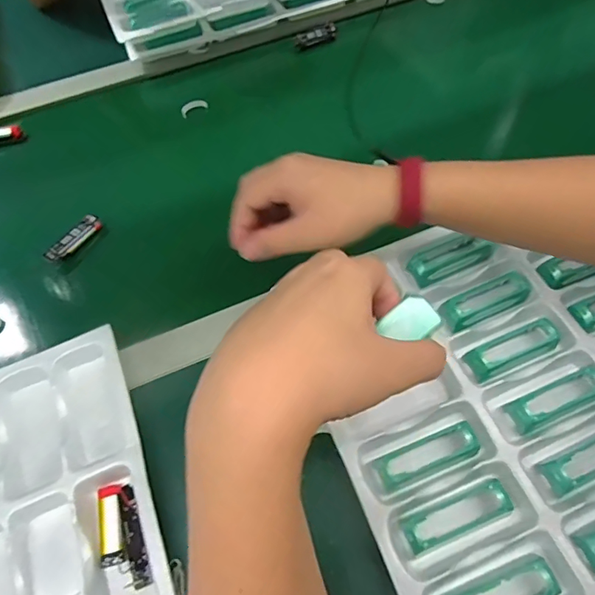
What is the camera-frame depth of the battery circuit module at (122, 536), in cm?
34.8
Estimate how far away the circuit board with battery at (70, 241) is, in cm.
50.0
